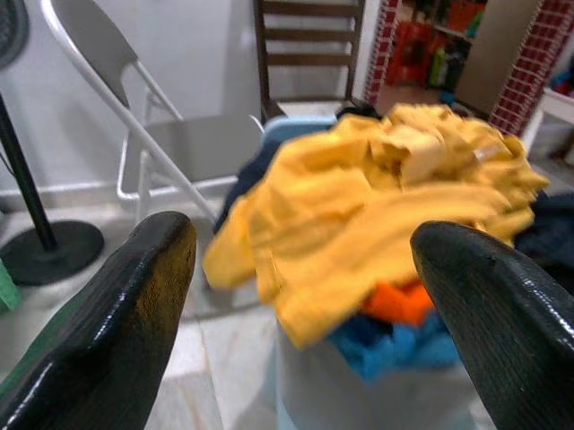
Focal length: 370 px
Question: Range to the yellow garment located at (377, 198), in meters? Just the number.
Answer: 0.306

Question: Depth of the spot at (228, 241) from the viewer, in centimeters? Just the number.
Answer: 34.0

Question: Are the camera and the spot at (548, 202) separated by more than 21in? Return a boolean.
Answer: False

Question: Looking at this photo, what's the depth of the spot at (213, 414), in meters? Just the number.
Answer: 0.803

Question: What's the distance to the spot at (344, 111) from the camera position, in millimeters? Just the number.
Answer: 454

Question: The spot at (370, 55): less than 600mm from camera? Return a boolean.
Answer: False

